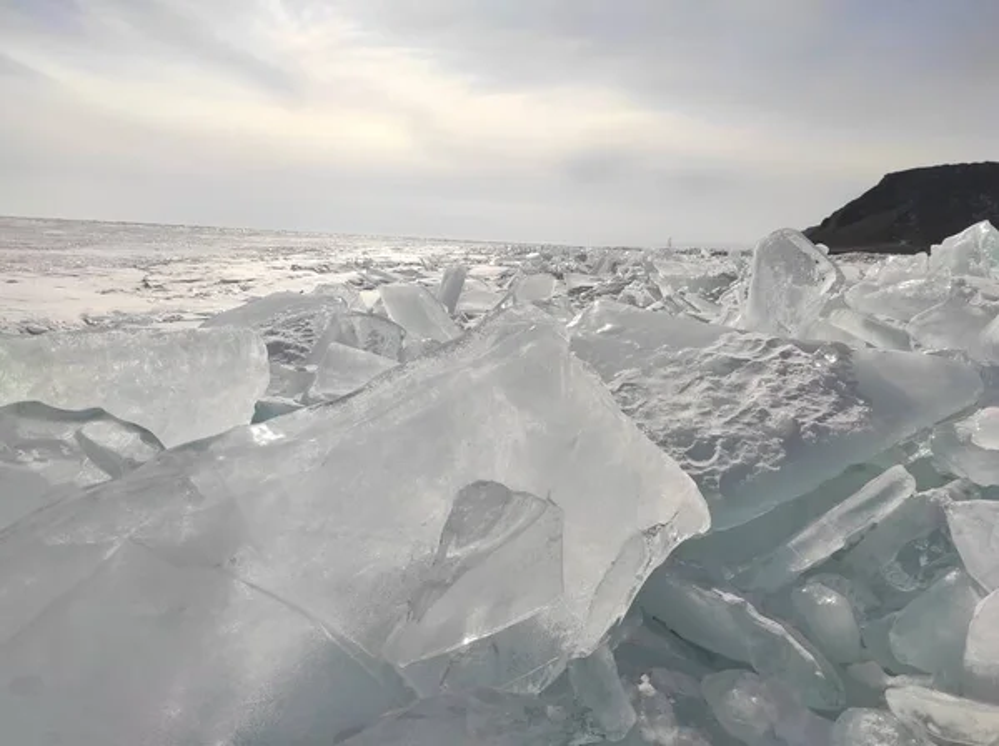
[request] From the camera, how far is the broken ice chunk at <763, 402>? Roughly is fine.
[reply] Roughly 101 inches
